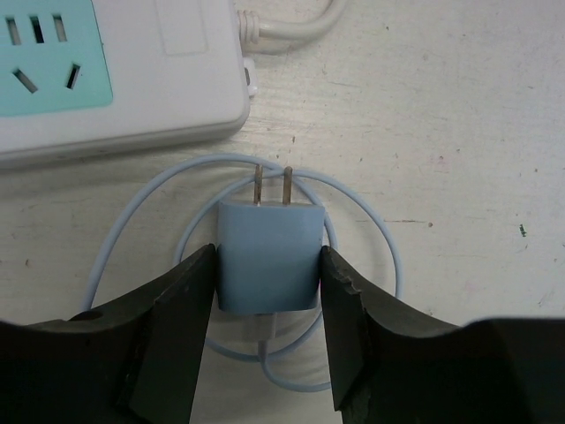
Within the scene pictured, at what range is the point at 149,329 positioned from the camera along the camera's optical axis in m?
0.074

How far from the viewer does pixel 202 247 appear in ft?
0.467

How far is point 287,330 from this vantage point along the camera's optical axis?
0.550 feet

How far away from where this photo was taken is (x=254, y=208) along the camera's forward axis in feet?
0.425

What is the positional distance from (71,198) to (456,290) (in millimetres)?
194

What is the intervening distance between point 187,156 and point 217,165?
0.013 m

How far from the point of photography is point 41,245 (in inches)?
5.39

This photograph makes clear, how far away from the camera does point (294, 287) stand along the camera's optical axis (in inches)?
5.36

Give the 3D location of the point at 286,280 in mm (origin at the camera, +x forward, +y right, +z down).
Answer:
(135, 1, 25)

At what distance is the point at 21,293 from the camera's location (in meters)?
0.137

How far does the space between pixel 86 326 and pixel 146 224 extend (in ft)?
0.281

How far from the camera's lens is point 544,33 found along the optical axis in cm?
18.2

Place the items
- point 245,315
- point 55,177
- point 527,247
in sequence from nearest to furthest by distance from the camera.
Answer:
point 55,177
point 245,315
point 527,247

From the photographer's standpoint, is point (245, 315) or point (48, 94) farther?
point (245, 315)

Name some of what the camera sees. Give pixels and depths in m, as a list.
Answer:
- blue plug [269,237]: 0.132 m

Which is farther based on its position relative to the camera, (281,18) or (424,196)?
(424,196)

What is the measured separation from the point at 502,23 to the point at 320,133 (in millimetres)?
114

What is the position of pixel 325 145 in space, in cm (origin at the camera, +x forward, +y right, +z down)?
(16.0, 2.0, -3.3)
